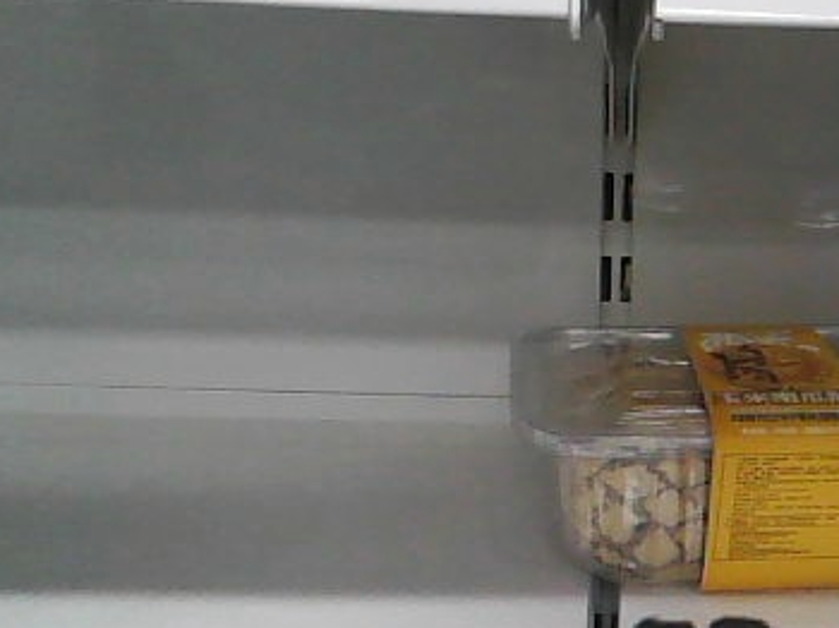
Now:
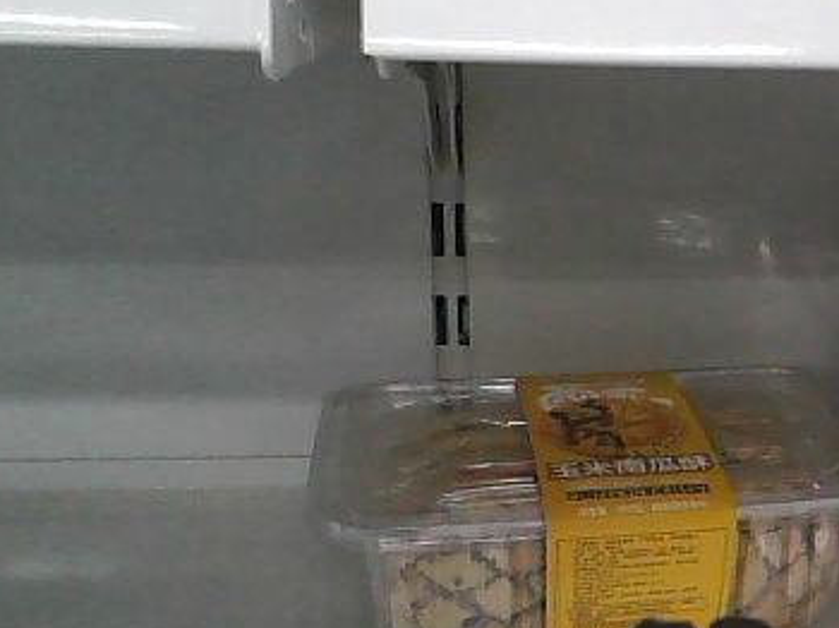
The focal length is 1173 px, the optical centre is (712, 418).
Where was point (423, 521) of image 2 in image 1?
[609, 433]
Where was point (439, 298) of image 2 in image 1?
[606, 258]
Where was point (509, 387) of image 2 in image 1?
[668, 335]
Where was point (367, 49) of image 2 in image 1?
[658, 16]
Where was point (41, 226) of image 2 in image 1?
[275, 183]
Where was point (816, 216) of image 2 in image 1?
out of view
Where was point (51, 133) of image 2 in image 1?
[288, 102]
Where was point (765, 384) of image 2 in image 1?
out of view
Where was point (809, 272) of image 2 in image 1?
out of view
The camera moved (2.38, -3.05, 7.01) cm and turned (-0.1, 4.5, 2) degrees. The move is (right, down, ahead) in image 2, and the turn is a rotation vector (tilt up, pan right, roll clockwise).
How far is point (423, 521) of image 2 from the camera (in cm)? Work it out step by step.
In image 1: (609, 433)
Lens distortion: small
Without the rotation = (609, 433) rotated by (0.1, -4.5, -2) degrees = (516, 436)
Shift in x = 516 - 423 = 93 px
Pixels from centre = 516 - 712 = -196 px
Depth = (focal length * move right - pixels from centre * move ahead) / shift = (1173 * 2.38 - (-196) * 7.01) / 93 = (2791.74 - (-1373.96)) / 93 = 4165.7 / 93 = 44.8 cm
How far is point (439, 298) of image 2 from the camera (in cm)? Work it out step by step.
In image 1: (606, 258)
Lens distortion: small
Without the rotation = (606, 258) rotated by (0.1, -4.5, -2) degrees = (507, 260)
Shift in x = 507 - 439 = 68 px
Pixels from centre = 507 - 712 = -205 px
Depth = (focal length * move right - pixels from centre * move ahead) / shift = (1173 * 2.38 - (-205) * 7.01) / 68 = (2791.74 - (-1437.05)) / 68 = 4228.79 / 68 = 62.2 cm
